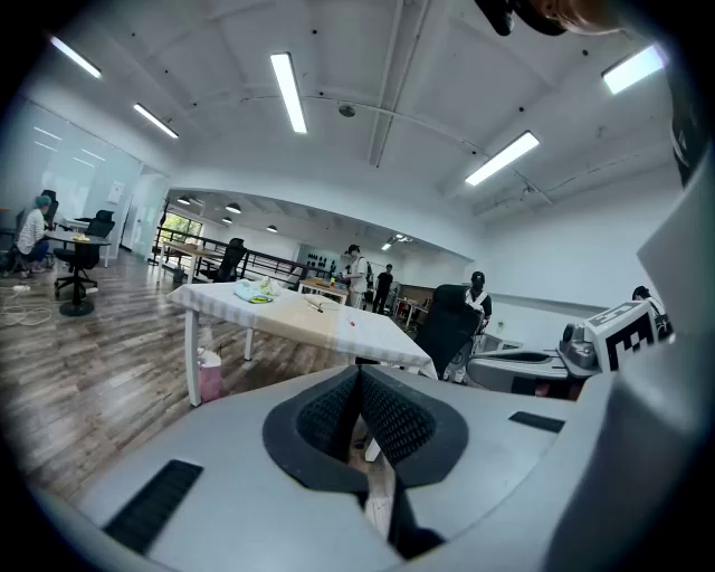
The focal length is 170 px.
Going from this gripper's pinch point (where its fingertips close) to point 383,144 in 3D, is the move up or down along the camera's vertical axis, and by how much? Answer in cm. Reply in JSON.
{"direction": "up", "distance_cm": 276.6}

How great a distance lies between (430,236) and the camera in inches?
142.67

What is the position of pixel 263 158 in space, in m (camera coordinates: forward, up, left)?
(3.110, 2.986, 2.229)

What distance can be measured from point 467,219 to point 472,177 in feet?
5.818

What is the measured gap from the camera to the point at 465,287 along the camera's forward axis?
1.121 meters

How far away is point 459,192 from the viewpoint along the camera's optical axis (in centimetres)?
333.9

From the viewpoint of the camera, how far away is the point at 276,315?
0.736 metres

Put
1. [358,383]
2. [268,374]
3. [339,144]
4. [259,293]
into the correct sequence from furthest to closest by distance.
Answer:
[339,144] → [268,374] → [259,293] → [358,383]

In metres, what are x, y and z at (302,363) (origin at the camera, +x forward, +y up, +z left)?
(1.761, -0.897, 0.631)

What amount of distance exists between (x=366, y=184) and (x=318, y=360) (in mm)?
3562

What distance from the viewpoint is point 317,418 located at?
0.065 meters

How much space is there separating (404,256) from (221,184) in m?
5.855

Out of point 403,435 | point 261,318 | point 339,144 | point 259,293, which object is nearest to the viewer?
point 403,435

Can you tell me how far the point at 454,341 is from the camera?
1.105 m

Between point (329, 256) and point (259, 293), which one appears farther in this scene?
point (329, 256)

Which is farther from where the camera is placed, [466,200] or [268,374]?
[466,200]

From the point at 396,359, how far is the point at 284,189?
13.077ft

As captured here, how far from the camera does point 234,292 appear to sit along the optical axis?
869 millimetres

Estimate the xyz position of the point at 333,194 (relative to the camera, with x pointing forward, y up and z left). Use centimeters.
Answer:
(340.6, 196.1, 53.2)

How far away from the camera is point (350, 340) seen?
2.321 feet

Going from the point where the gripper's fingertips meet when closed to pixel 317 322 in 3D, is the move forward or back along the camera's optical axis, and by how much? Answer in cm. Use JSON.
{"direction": "forward", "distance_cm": 71.7}

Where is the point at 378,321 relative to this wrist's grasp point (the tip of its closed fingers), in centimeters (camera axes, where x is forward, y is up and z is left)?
(115.6, -22.6, -14.7)

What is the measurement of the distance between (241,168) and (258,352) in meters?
4.174

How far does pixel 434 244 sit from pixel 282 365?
3.732 m

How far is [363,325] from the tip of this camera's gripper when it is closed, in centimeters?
92.6

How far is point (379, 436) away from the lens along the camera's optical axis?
7.7 cm
